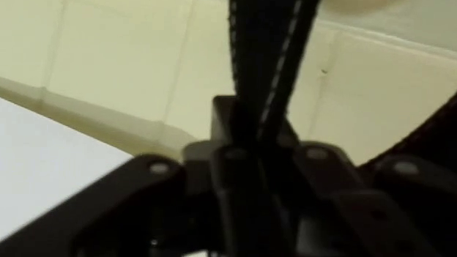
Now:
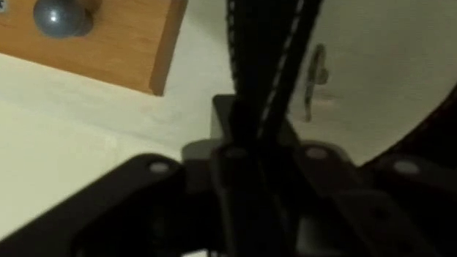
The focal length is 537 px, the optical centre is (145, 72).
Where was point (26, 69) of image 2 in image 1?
out of view
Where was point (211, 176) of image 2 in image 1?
on the gripper
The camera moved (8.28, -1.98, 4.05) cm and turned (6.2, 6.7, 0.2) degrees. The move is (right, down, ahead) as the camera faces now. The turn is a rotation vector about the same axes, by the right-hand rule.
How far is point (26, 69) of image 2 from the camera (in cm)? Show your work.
In image 1: out of view, so can't triangulate
Estimated depth ≈ 25.9 cm
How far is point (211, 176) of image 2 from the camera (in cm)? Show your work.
In image 1: it moves with the camera, so can't triangulate
Estimated depth ≈ 12.4 cm
